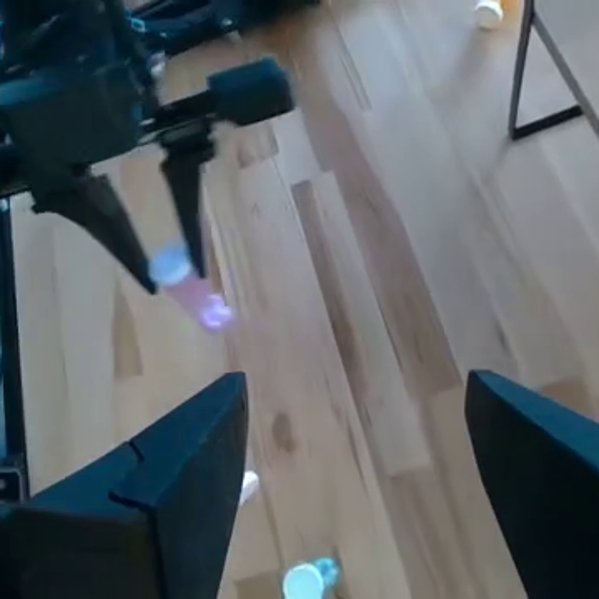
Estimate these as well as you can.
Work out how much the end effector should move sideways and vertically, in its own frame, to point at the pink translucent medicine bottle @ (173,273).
left: 9.5 cm; down: 4.2 cm
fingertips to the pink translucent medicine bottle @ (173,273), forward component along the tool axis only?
approx. 20.9 cm
